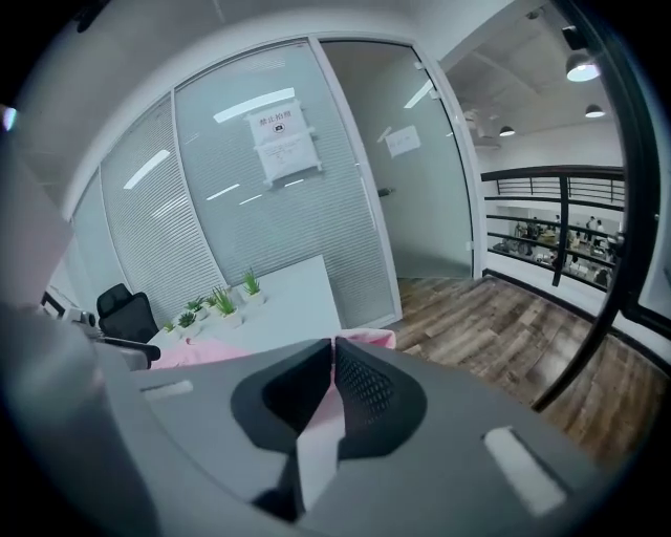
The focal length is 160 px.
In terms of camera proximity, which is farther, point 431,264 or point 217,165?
point 431,264

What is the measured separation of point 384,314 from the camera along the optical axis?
3.966ft

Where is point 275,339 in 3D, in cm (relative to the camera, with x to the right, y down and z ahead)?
(-13.5, 17.1, 32.1)

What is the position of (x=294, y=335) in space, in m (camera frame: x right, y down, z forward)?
(-0.090, 0.156, 0.318)

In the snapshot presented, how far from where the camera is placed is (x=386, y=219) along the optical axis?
1.65 m

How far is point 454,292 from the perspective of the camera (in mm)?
1264

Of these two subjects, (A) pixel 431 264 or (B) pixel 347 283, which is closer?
(B) pixel 347 283

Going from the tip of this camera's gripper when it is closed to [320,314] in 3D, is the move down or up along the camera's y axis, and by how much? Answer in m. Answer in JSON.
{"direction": "down", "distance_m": 0.069}

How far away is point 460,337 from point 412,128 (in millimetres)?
1703

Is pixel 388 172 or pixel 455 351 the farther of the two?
pixel 388 172

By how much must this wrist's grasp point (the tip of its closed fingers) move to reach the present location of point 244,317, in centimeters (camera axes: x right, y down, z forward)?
(-29.3, 12.7, 36.0)

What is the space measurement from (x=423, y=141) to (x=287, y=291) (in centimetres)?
157.3

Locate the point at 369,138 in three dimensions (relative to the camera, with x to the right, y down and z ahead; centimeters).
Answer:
(34.4, -125.8, 135.1)

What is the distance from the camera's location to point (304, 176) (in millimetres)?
861

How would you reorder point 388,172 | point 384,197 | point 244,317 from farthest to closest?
1. point 384,197
2. point 388,172
3. point 244,317

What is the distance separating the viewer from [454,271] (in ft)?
4.60

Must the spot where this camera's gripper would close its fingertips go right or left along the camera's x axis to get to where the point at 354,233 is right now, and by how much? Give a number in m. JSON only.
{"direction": "right", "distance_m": 0.130}

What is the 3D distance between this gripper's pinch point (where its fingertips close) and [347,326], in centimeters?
116.8

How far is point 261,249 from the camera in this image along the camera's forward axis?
93.4 cm

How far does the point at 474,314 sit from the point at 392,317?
65.2cm

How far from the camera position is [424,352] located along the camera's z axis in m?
0.87

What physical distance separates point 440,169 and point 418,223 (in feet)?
1.80

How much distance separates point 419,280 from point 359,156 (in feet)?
4.61

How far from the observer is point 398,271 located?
5.998 ft

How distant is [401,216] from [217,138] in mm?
1666

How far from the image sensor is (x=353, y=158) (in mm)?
868

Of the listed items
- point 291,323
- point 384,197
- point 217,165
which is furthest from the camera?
point 384,197
